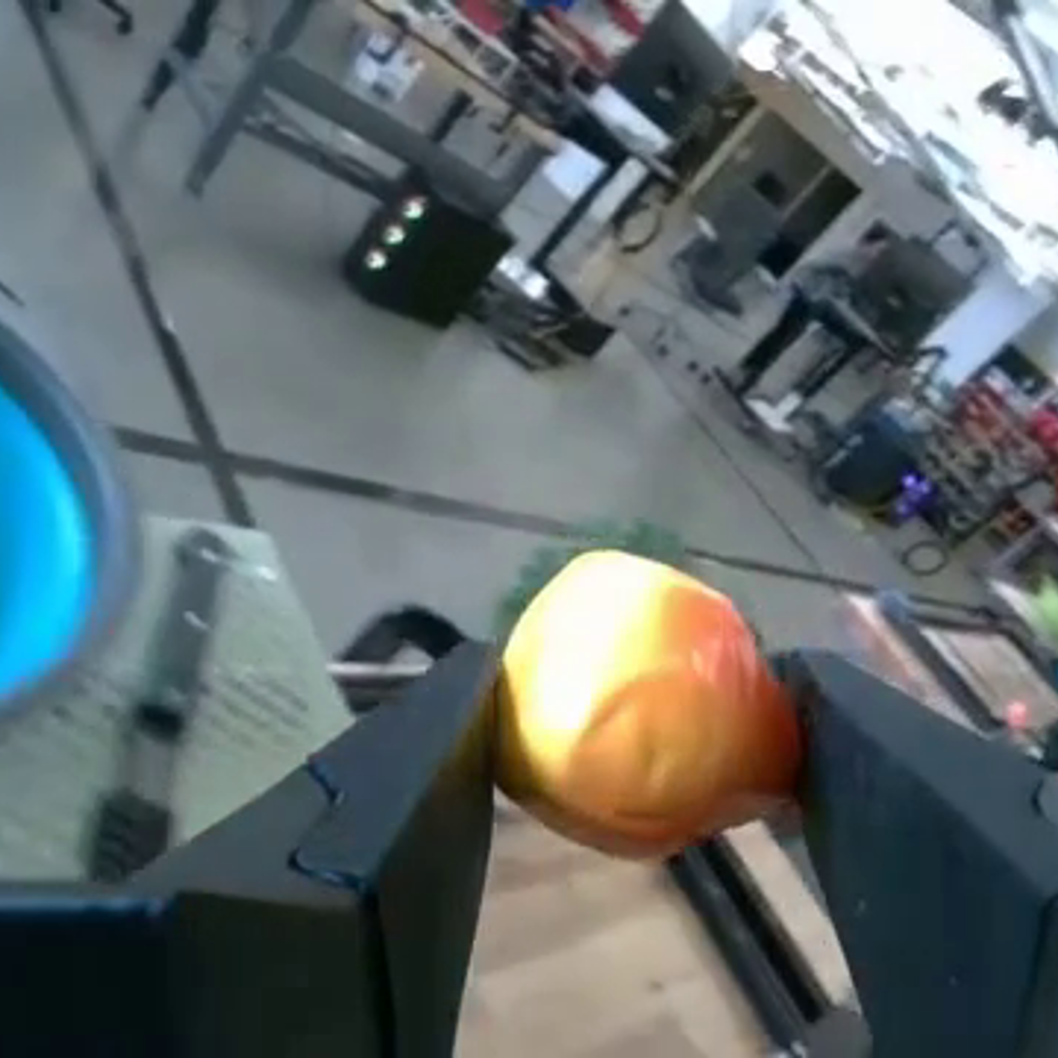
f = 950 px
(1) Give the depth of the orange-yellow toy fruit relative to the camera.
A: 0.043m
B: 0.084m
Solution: B
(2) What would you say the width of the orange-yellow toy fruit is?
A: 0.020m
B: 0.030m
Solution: B
